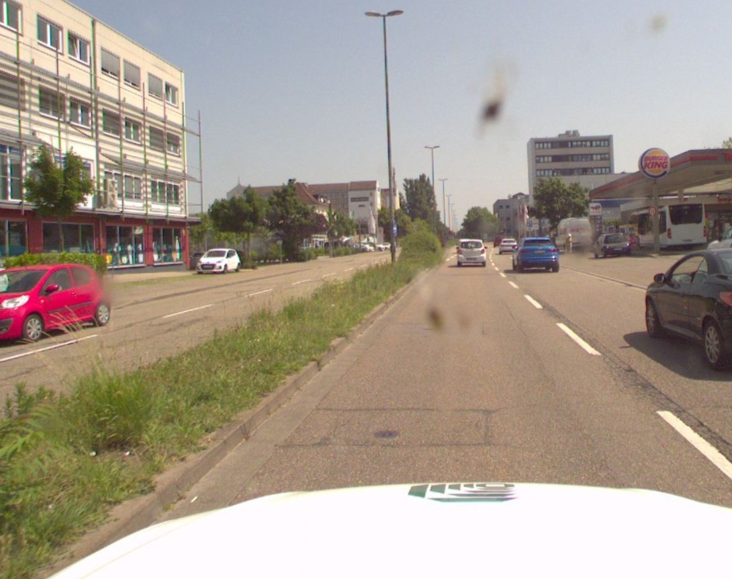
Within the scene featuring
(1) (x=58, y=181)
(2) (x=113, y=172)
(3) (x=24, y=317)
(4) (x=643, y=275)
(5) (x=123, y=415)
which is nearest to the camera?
(5) (x=123, y=415)

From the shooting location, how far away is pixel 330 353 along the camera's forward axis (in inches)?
341

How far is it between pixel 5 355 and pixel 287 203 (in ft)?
145

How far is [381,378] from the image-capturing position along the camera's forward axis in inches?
292

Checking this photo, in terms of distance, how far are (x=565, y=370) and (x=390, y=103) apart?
19183 millimetres

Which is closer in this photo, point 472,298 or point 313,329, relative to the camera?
point 313,329

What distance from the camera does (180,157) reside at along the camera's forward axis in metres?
47.8

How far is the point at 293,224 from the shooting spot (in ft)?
184

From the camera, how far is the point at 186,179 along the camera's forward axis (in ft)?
151

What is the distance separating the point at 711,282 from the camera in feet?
23.8

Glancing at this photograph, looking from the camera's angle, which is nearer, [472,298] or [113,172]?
[472,298]

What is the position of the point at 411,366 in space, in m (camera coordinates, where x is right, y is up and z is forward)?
(0.62, -0.93, 8.17)

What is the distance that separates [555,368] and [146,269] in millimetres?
38639

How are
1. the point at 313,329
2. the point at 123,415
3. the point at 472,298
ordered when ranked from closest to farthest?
the point at 123,415
the point at 313,329
the point at 472,298

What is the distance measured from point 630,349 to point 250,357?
16.6ft

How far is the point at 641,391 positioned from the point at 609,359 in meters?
1.81

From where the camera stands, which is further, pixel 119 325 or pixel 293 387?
pixel 119 325

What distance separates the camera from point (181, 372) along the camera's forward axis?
727 centimetres

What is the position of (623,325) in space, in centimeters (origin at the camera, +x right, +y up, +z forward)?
(453, -63, 1092)

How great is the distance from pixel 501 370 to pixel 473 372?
36 cm

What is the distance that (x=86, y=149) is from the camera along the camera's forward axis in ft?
120

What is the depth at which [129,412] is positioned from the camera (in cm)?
476

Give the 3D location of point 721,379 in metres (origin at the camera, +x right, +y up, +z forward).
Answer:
(3.83, -0.96, 6.62)
